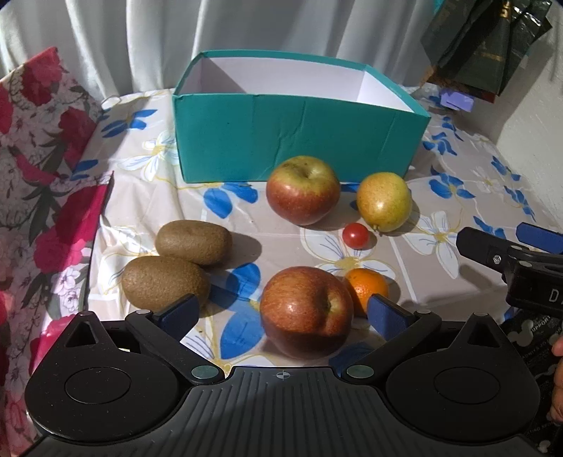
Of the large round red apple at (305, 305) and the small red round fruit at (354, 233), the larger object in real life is the large round red apple.
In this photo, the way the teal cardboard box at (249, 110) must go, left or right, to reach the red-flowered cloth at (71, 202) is left.
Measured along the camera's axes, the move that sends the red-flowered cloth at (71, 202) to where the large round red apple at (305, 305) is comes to 28.0 cm right, 8.2 cm down and 9.6 cm back.
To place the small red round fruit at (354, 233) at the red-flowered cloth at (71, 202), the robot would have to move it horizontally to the left in the image.
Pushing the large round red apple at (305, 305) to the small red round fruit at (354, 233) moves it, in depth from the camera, farther
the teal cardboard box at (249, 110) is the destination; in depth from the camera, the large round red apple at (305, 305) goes farther
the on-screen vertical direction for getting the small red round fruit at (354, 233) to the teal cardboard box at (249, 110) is up
